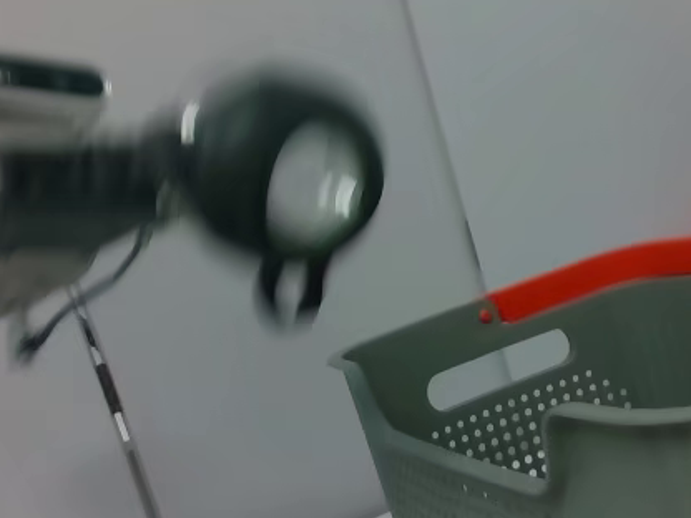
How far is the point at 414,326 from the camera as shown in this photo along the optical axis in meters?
0.65

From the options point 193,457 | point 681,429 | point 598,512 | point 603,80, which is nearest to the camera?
point 681,429

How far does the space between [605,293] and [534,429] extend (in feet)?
0.35

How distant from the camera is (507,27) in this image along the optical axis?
81.1 cm

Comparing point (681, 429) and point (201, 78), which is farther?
point (201, 78)

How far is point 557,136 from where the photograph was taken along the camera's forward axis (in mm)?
793

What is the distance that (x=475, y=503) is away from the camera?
0.45 m

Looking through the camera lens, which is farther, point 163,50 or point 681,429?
point 163,50

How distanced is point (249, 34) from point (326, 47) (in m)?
0.07

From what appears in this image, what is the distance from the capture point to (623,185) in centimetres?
73.9

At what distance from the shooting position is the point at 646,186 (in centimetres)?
71.7

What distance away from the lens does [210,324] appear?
2.818 ft

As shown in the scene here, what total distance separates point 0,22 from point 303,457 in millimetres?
434

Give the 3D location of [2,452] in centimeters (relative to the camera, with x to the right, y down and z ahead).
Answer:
(-27.0, 15.3, 80.2)

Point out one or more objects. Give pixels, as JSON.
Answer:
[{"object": "teacup", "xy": [319, 181]}]

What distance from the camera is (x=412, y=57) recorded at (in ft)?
3.05

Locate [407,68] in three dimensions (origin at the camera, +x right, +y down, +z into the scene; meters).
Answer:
(0.057, -0.174, 0.928)

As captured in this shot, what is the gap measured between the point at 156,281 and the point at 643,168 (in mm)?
401
